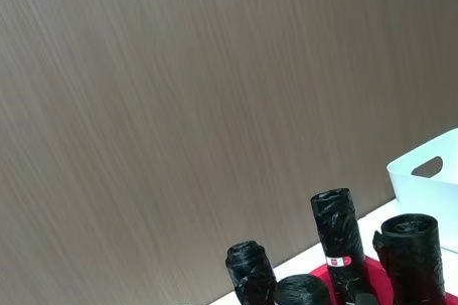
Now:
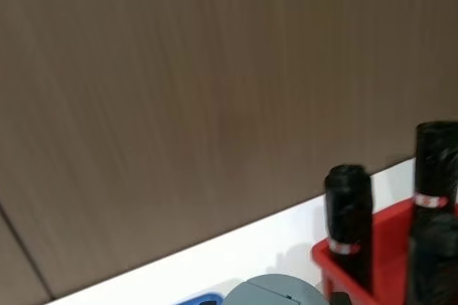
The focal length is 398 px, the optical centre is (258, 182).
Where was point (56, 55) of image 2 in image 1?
[6, 190]
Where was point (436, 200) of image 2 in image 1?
[341, 260]
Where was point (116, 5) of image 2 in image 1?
[52, 143]
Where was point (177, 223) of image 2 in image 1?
out of view
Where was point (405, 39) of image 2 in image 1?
[317, 122]
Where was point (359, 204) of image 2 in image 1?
[256, 275]
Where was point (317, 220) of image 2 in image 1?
hidden
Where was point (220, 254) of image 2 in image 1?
out of view
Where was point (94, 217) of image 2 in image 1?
out of view
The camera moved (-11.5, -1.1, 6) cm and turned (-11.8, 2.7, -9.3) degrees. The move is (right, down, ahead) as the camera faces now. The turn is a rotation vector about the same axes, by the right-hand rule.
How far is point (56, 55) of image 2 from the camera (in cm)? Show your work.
Match in image 1: (6, 190)
Lens distortion: small
Without the rotation = (6, 190) rotated by (11.8, -2.7, 9.3) degrees = (-20, 61)
Disparity in x = -20 - 56 = -76 px
Pixels from centre = -20 - 258 = -278 px
Depth = (focal length · move right - pixels from centre · move ahead) / disparity = (398 · (-11.5) - (-278) · 6) / (-76) = (-4577 - (-1668)) / (-76) = -2909 / (-76) = 38.3 cm
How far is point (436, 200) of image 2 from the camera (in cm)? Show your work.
Match in image 1: (341, 260)
Lens distortion: small
Without the rotation = (341, 260) rotated by (11.8, -2.7, 9.3) degrees = (313, 188)
Disparity in x = 313 - 436 = -123 px
Pixels from centre = 313 - 258 = 55 px
Depth = (focal length · move right - pixels from centre · move ahead) / disparity = (398 · (-11.5) - 55 · 6) / (-123) = (-4577 - 330) / (-123) = -4907 / (-123) = 39.9 cm
